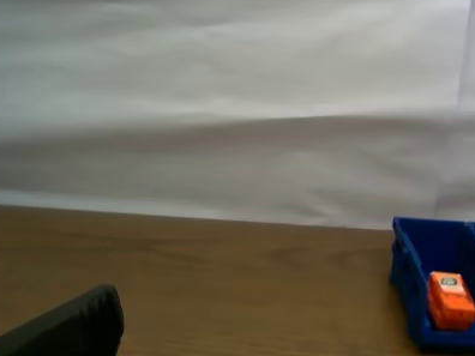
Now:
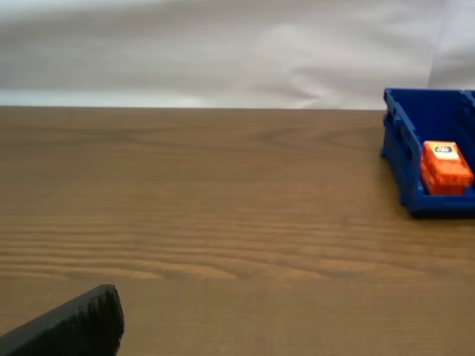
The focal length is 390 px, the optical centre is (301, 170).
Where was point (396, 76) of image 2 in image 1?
[402, 200]
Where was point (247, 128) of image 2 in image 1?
[262, 244]
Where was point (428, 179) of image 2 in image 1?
[435, 312]
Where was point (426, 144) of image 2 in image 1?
[432, 275]
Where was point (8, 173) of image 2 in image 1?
[36, 280]
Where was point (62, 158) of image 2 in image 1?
[87, 267]
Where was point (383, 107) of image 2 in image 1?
[389, 228]
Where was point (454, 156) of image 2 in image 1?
[459, 289]
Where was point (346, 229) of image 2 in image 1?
out of view
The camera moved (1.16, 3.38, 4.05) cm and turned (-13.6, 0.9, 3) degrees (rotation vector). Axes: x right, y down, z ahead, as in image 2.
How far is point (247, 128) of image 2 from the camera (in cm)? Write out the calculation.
Match in image 1: (262, 244)
Lens distortion: small
Without the rotation = (262, 244) rotated by (13.6, -0.9, -3) degrees = (258, 153)
Shift in y = 153 - 128 = 25 px
Pixels from centre = 153 - 170 = -17 px
Depth = (focal length * move down - pixels from centre * move ahead) / shift = (390 * 3.38 - (-17) * 4.05) / 25 = (1318.2 - (-68.85)) / 25 = 1387.05 / 25 = 55.5 cm
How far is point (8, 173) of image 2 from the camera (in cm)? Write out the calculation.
Match in image 1: (36, 280)
Lens distortion: small
Without the rotation = (36, 280) rotated by (13.6, -0.9, -3) degrees = (42, 199)
Shift in x = 42 - 8 = 34 px
Pixels from centre = 42 - 301 = -259 px
Depth = (focal length * move right - pixels from centre * move ahead) / shift = (390 * 1.16 - (-259) * 4.05) / 34 = (452.4 - (-1048.95)) / 34 = 1501.35 / 34 = 44.2 cm
